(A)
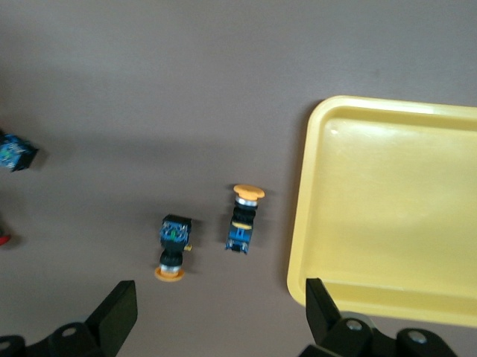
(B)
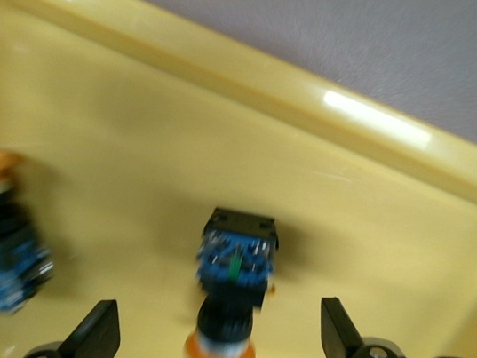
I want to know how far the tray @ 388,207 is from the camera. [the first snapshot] ~36.6 centimeters
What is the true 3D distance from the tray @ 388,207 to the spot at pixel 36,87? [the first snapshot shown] ~47.6 centimeters
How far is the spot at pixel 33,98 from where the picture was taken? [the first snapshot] ~36.9 centimeters
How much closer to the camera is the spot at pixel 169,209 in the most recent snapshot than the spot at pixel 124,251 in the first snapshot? 21.4 centimeters
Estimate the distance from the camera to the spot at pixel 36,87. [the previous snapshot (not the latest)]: ~36.6 centimeters
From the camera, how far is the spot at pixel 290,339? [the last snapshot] ~20.2 centimeters
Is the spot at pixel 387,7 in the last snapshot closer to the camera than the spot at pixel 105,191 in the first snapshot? Yes
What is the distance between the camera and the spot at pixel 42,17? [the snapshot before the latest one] ~35.0 centimeters
